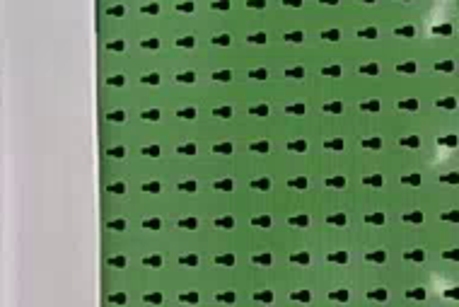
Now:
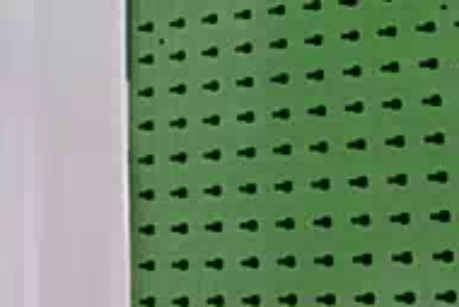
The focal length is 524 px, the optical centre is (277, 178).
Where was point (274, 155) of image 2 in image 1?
[249, 115]
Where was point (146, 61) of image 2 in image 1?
[114, 12]
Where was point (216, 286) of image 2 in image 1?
[188, 245]
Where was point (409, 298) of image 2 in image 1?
[378, 256]
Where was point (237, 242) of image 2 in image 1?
[211, 201]
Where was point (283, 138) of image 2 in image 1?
[259, 98]
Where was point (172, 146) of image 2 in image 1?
[143, 102]
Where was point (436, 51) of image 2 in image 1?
[411, 19]
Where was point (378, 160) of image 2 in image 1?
[352, 123]
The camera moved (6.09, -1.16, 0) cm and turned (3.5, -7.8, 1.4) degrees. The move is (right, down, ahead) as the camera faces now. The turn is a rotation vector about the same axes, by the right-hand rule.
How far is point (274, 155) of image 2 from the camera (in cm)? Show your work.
Match in image 1: (249, 115)
Lens distortion: small
With the camera's turn undone = (249, 115) rotated by (-3.5, 7.8, -1.4) degrees = (319, 147)
Shift in x = 319 - 274 = 45 px
Pixels from centre = 319 - 277 = 42 px
Depth = (focal length · move right - pixels from centre · move ahead) / shift = (524 · 6.09 - 42 · 0) / 45 = (3191.16 - 0) / 45 = 3191.16 / 45 = 70.9 cm
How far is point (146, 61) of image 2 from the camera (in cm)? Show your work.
Match in image 1: (114, 12)
Lens distortion: small
With the camera's turn undone = (114, 12) rotated by (-3.5, 7.8, -1.4) degrees = (188, 54)
Shift in x = 188 - 146 = 42 px
Pixels from centre = 188 - 277 = -89 px
Depth = (focal length · move right - pixels from centre · move ahead) / shift = (524 · 6.09 - (-89) · 0) / 42 = (3191.16 - 0) / 42 = 3191.16 / 42 = 76.0 cm
